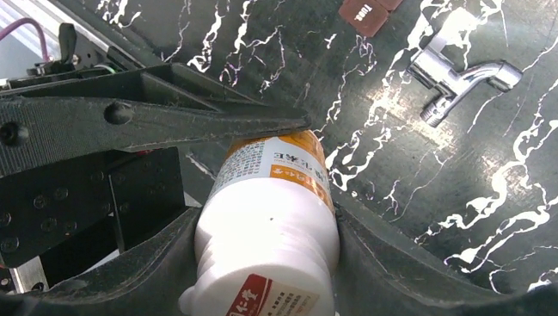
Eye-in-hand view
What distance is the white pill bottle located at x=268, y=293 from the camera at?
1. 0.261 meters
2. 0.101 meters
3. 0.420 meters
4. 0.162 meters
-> 2
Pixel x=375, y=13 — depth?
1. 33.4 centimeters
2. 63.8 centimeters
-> 1
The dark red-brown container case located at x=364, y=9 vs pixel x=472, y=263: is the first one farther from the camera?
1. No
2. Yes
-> 1
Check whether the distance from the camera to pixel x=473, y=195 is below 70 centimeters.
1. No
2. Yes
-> 2
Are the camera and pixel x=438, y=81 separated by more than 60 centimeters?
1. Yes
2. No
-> 2
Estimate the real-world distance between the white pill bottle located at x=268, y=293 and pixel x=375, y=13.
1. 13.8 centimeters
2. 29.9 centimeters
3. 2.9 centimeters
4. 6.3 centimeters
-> 2
